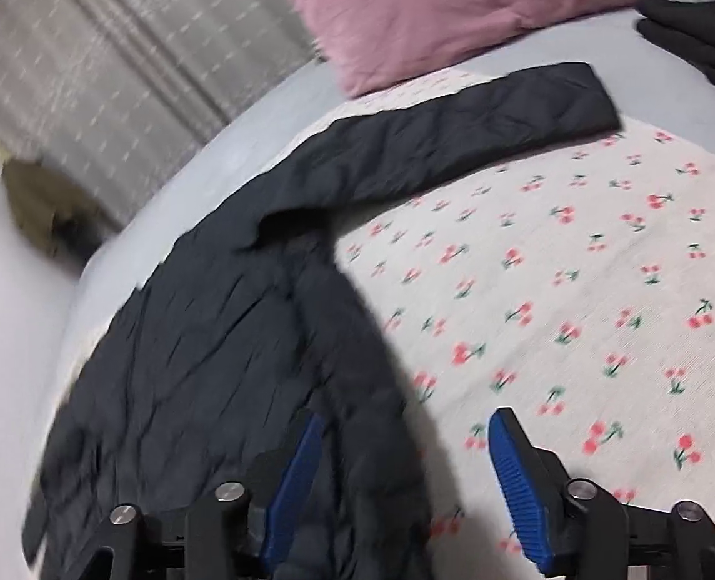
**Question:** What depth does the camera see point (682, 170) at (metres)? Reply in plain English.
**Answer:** In this image, the depth of point (682, 170) is roughly 0.171 metres.

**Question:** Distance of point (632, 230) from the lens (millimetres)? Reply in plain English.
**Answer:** From the viewpoint of this photo, point (632, 230) is 175 millimetres away.

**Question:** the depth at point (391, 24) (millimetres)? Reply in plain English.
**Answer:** In camera coordinates, point (391, 24) has a depth of 478 millimetres.

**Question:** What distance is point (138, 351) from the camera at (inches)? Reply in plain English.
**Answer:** From the lens, point (138, 351) is about 17.6 inches away.

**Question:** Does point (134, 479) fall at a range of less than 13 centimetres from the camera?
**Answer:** no

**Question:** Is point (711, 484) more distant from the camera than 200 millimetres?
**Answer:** no

